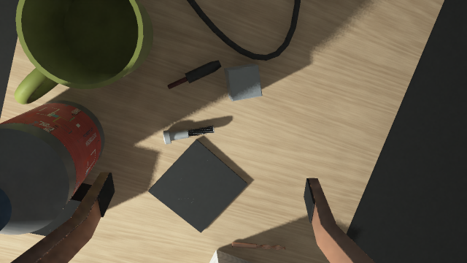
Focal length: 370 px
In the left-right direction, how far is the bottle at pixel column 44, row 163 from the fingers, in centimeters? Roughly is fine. Something like 10 cm to the left.
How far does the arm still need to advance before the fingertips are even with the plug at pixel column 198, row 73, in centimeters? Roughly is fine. Something like 16 cm.
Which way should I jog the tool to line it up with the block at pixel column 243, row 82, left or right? I'm going with right.
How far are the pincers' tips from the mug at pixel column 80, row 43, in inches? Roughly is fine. 8 in, roughly.
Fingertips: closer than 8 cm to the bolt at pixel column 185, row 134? no
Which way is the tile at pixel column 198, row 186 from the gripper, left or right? Hmm, left.
